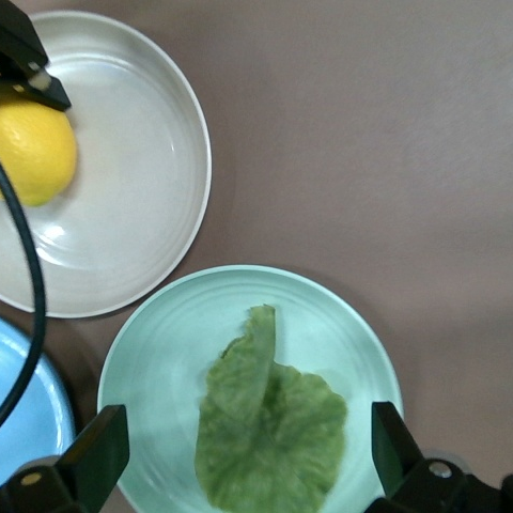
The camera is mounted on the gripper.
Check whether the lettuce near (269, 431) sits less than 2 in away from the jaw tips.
nope

